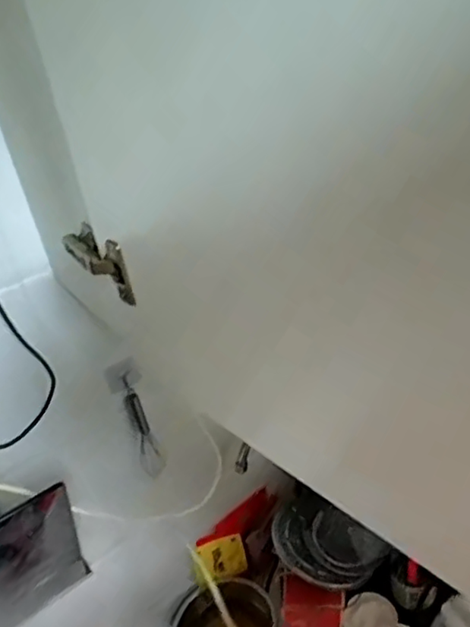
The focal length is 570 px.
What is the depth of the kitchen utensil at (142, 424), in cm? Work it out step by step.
Opposite edges: (122, 373), (157, 476)
Physical size ≈ 19.5 cm
Size in pixels = sqrt((157 - 122)^2 + (476 - 373)^2) = 109 px
Distance = focal length * physical size / size in pixels = 570 * 19.5 / 109 = 102.0 cm
